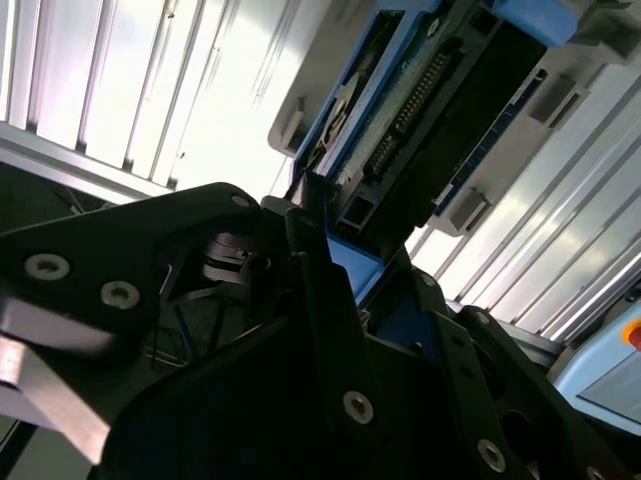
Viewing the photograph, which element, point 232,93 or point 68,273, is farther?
point 232,93

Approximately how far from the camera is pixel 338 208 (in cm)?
13.6

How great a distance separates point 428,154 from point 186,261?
7.7 cm

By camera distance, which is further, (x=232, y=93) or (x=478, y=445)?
(x=232, y=93)

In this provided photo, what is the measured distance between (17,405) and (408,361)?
0.259 ft

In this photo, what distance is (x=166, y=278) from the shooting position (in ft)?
0.316

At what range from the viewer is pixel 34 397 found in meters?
0.067

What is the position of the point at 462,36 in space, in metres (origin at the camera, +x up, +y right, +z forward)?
(0.055, 0.039, 0.107)

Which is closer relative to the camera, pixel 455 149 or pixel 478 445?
pixel 478 445

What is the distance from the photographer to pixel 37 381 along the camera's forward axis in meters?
0.065

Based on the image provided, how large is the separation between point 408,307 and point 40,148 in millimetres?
356

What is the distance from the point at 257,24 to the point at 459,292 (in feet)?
1.071

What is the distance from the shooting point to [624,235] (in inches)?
15.75

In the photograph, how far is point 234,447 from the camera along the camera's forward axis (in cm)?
6.0

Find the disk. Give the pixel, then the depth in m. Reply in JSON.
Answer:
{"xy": [421, 124], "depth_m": 0.119}

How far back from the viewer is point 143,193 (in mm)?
363

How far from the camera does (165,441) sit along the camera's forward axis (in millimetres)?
57

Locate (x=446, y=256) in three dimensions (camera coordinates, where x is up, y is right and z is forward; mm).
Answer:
(-20, 130, 407)
